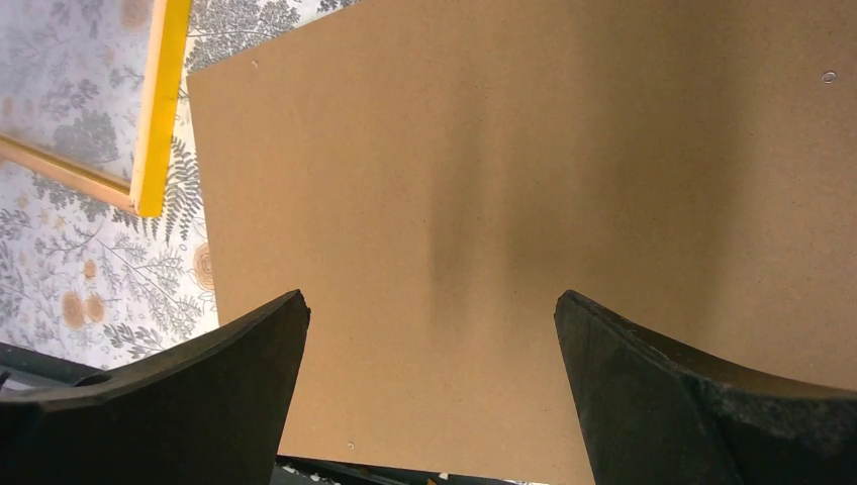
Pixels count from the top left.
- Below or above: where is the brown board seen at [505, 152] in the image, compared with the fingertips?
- above
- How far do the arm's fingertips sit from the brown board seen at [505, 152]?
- 12.7 centimeters
